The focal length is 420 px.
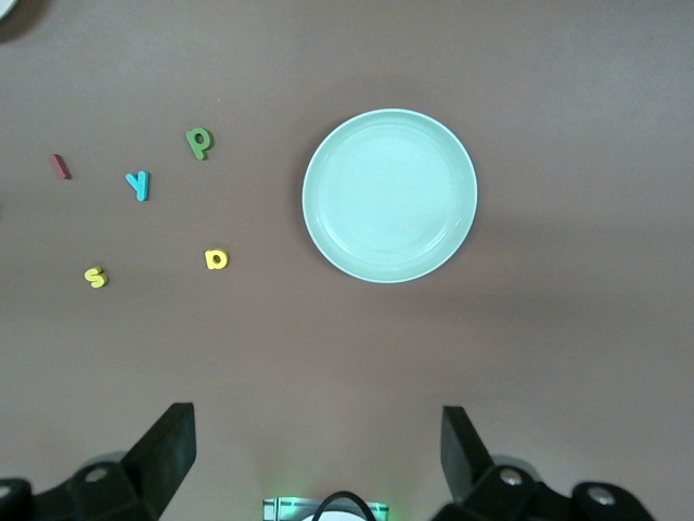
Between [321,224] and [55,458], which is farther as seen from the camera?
[55,458]

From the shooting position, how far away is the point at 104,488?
0.101 m

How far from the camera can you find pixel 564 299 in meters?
0.542

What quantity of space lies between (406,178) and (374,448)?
0.398 metres

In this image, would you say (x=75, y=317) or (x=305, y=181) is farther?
(x=75, y=317)

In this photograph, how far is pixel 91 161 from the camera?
483mm

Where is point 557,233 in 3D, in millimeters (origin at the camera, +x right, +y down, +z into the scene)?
(256, -35, 514)

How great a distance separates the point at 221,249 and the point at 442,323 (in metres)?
0.300

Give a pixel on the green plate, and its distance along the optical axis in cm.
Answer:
(388, 195), 49.3 cm

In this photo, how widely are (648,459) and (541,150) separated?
1.663ft

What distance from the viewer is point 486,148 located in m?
0.481

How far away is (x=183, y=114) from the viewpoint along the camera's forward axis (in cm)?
46.7

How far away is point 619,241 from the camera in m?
0.518

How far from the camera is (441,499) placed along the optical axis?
655 millimetres

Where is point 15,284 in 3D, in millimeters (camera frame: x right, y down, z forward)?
(-428, 29, 532)

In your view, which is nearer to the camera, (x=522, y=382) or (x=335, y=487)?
(x=522, y=382)

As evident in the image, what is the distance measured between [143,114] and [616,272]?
0.602 metres

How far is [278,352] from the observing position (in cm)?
56.7
